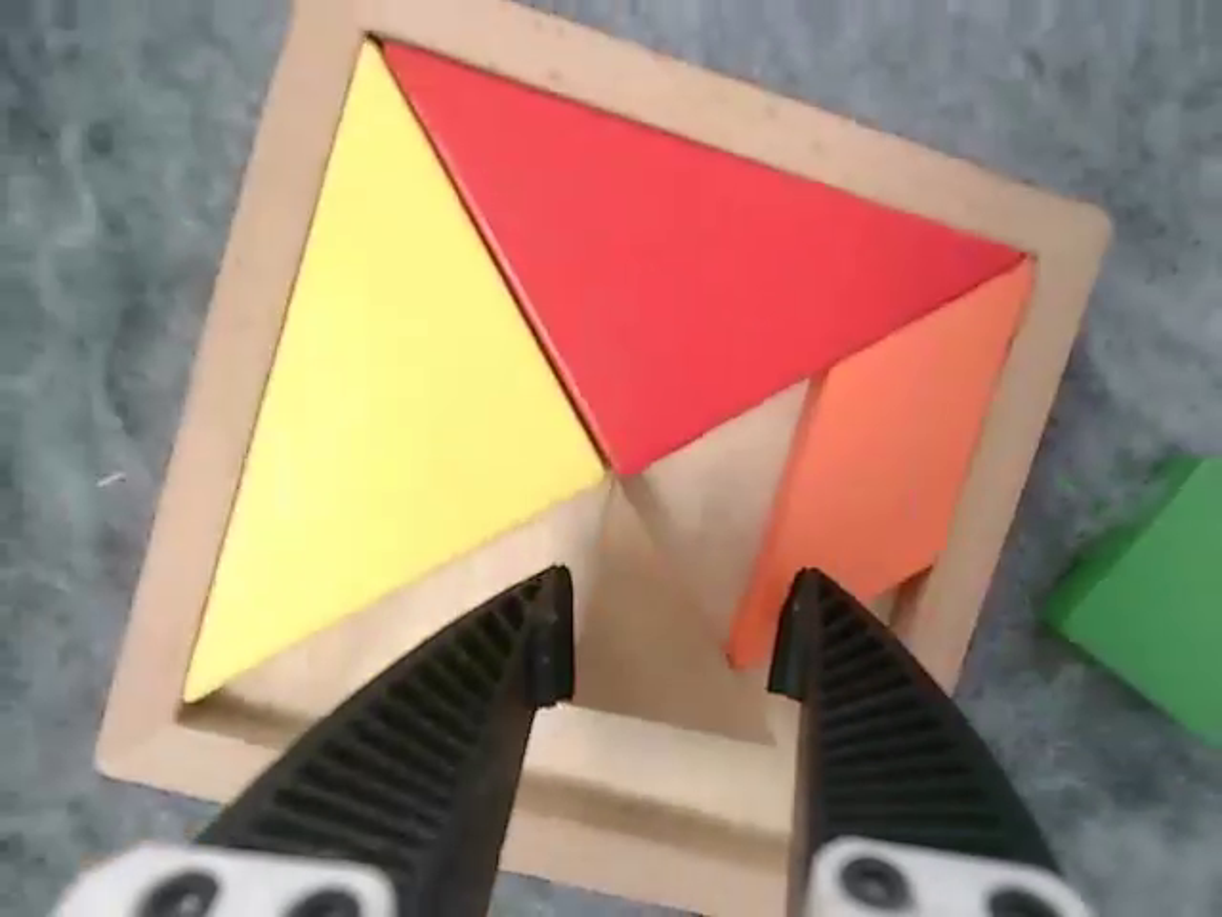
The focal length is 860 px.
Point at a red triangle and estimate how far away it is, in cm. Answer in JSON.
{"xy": [669, 251], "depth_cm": 12.8}
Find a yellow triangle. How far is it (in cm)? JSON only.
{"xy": [384, 383], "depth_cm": 12.6}
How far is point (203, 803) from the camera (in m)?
0.14
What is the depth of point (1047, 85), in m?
0.14
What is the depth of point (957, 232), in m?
0.13
